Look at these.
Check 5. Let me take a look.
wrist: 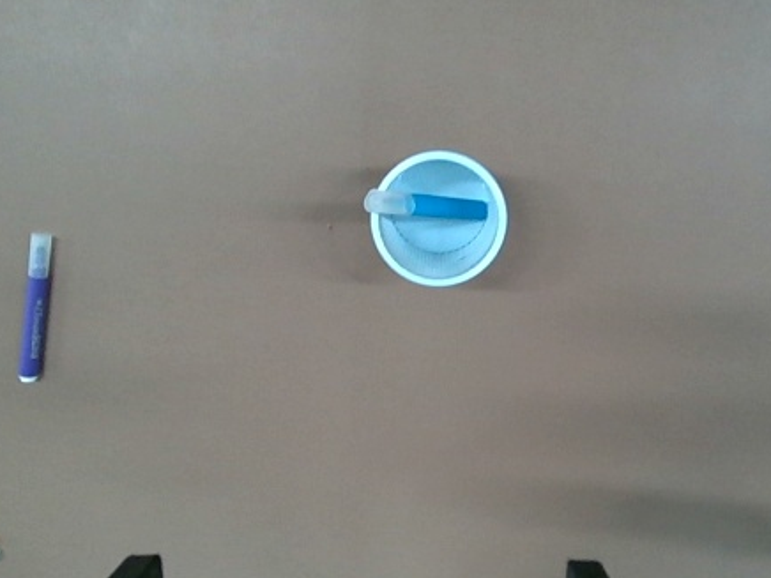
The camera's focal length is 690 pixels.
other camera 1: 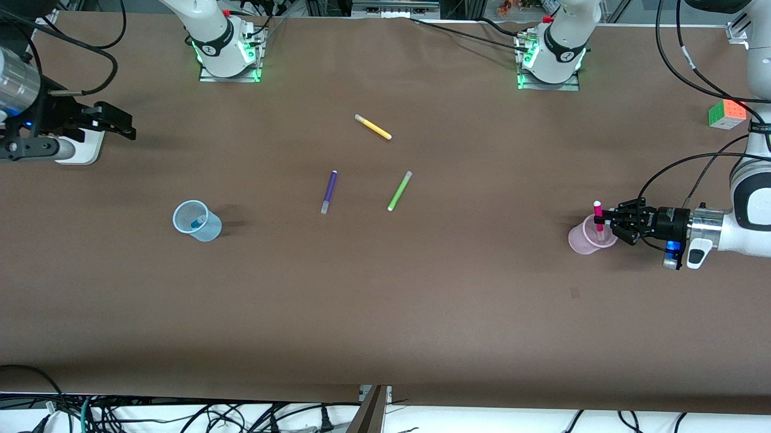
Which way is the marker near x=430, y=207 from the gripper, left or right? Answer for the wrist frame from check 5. right
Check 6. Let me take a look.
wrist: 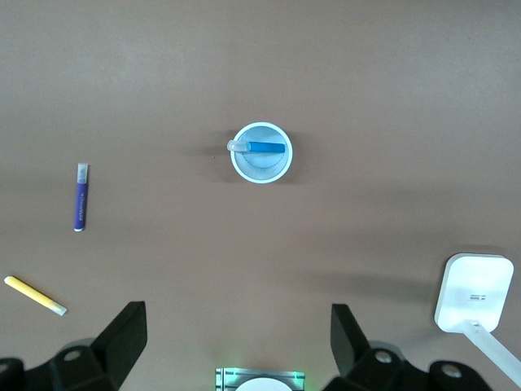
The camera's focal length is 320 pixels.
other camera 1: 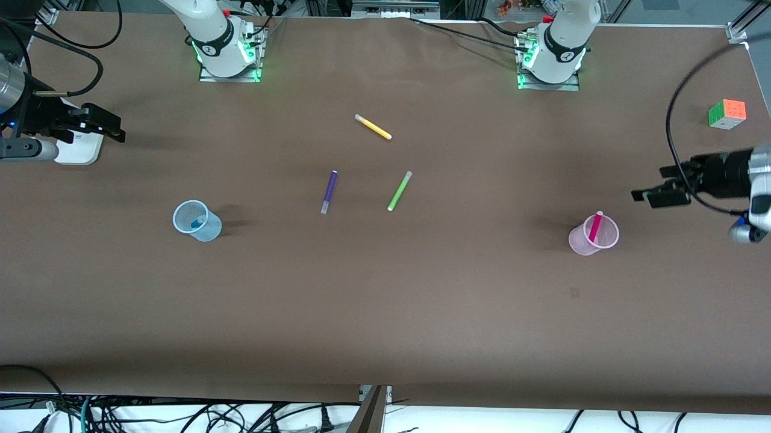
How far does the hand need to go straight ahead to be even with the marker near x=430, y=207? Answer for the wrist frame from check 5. 0.330 meters
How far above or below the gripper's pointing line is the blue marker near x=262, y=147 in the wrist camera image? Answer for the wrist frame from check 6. up: 0.097 meters
